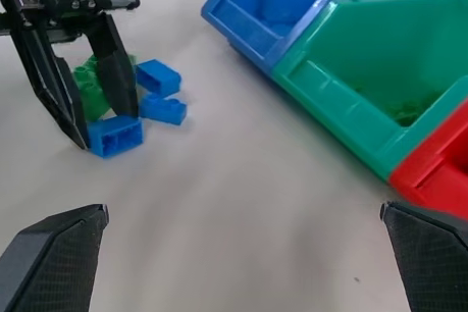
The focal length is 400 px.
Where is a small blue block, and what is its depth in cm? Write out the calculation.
Position in the image: (116, 136)
Edges: (91, 142), (142, 130)
Size in pixels = √((142 - 91)² + (142 - 130)²) = 52 px
Real size ≈ 3.2 cm
Distance = focal length × real size / size in pixels = 400 × 3.2 / 52 = 24.6 cm
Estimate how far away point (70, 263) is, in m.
0.07
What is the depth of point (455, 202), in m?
0.20
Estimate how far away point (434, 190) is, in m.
0.20
